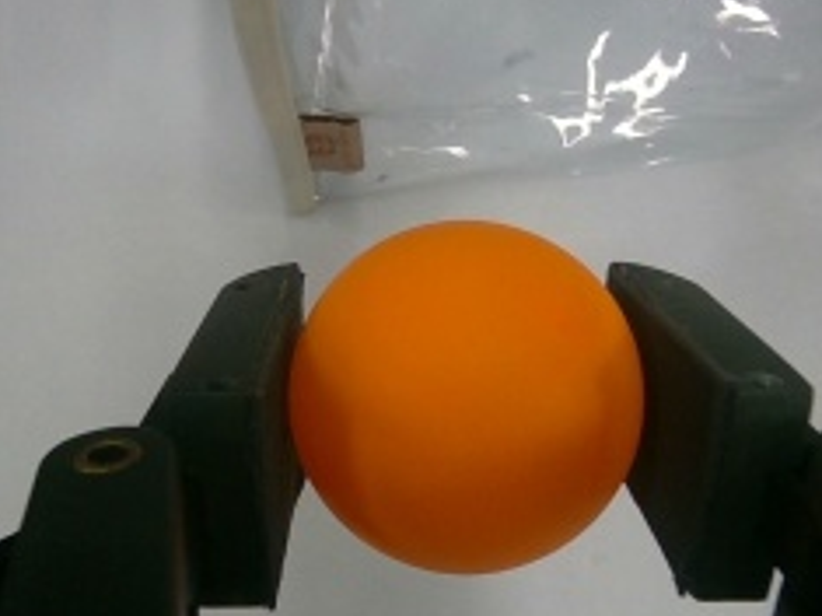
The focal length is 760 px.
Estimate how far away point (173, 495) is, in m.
0.07
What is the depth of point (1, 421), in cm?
28.1
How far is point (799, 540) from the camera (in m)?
0.07
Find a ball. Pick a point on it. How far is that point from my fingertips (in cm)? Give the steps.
Where the fingertips would meet: pixel (461, 386), depth ≈ 11.2 cm
Ball: pixel (466, 414), depth ≈ 8.5 cm
Ahead = object depth − fingertip depth = 8.5 − 11.2 = -2.7 cm
Right of the fingertips ≈ -0.1 cm
Down from the fingertips ≈ 0.1 cm
Straight-line distance = √(ahead² + right² + down²) = √((-2.7)² + (-0.1)² + 0.1²) = 2.7 cm
